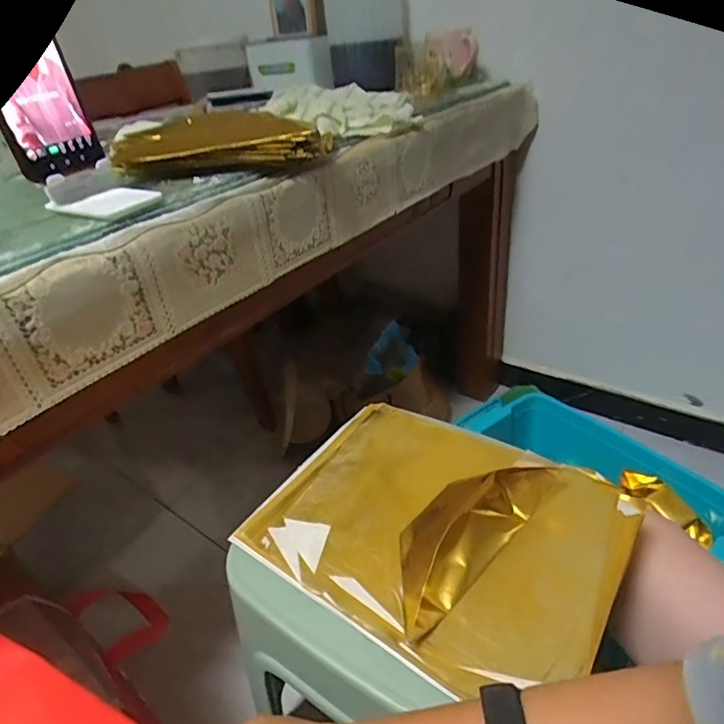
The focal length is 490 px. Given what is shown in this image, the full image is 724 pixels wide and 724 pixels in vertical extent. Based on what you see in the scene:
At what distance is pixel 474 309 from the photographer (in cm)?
134.0

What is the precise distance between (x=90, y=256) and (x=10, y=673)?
0.34m

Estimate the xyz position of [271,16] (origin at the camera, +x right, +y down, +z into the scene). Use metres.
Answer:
(-0.227, -0.869, 1.246)

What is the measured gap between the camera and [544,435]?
102.1 cm

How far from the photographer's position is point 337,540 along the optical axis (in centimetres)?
46.8

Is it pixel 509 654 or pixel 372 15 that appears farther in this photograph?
pixel 372 15

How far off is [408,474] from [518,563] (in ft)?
0.46

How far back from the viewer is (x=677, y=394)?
111.9 cm

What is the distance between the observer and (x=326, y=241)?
0.62 meters

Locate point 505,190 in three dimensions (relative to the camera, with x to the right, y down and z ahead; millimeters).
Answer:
(319, -380, 1097)

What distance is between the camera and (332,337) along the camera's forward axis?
1.61 meters

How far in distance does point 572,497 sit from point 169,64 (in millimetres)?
1540

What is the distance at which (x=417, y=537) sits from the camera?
44.9cm

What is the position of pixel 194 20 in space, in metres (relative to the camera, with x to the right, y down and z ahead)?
(-0.497, -1.015, 1.471)

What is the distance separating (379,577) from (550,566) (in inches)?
5.81

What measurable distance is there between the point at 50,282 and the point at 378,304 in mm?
1174

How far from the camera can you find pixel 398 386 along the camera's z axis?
1.11 m

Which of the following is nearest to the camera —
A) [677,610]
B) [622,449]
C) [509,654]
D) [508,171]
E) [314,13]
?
[509,654]

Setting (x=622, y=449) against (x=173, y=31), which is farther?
(x=173, y=31)

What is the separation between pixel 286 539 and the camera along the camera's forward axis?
470 mm

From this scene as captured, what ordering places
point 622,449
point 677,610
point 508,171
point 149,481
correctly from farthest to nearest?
point 149,481 > point 508,171 > point 622,449 > point 677,610

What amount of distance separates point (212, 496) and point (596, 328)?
0.94 meters

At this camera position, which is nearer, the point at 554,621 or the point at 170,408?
the point at 554,621
